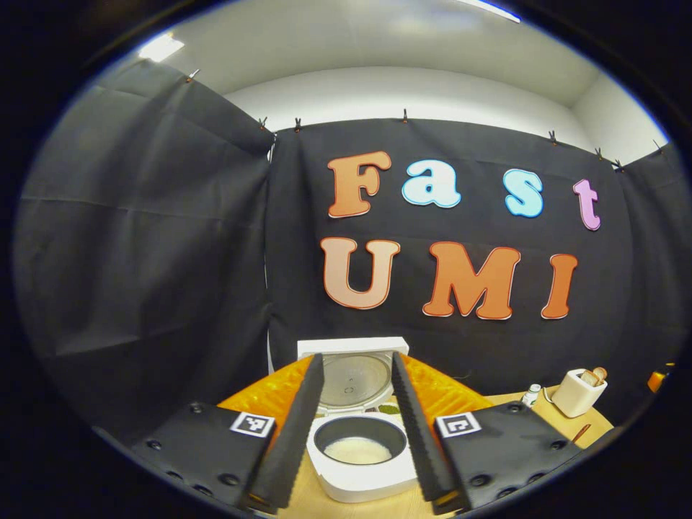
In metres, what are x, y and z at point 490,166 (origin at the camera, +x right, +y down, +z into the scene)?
(0.573, -0.430, 0.721)

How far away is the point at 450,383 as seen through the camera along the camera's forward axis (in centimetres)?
9.7

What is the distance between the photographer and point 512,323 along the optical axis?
663 mm

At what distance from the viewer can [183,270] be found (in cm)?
64.9

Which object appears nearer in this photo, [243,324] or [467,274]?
[467,274]

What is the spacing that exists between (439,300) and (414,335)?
18.3 cm

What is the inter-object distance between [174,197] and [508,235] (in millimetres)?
1193

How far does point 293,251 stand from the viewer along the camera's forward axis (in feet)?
3.75

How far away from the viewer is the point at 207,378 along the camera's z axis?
67.6cm

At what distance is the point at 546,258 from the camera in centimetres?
62.4

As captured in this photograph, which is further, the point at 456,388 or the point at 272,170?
the point at 272,170

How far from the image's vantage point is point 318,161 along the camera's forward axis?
1114mm

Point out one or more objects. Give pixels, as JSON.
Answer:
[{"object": "wooden tabletop", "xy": [547, 407]}, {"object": "white toaster", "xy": [578, 391]}, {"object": "rice cooker", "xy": [361, 461]}]

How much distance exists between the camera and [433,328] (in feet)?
2.55

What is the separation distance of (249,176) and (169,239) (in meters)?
0.61

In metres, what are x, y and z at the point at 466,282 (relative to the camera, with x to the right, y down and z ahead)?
(0.428, 0.091, 0.736)

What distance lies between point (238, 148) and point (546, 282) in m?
1.50
